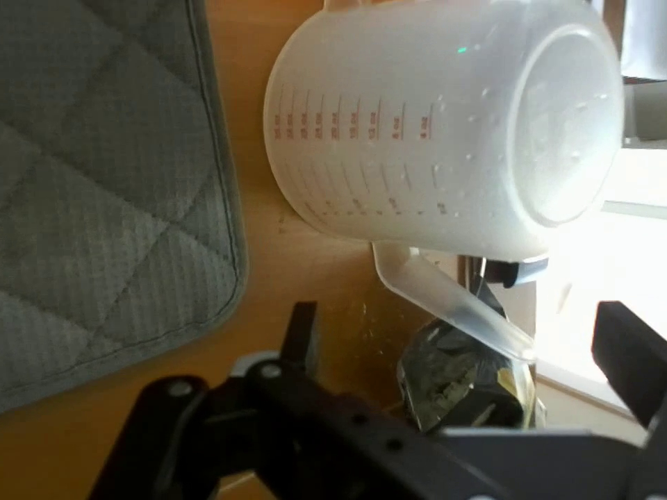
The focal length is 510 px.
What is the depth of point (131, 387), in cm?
23.4
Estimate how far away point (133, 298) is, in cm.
21.9
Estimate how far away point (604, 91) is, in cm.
20.3
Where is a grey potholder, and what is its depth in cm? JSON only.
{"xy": [79, 247], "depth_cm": 20.2}
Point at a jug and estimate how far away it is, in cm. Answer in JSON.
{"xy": [444, 106], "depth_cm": 17.7}
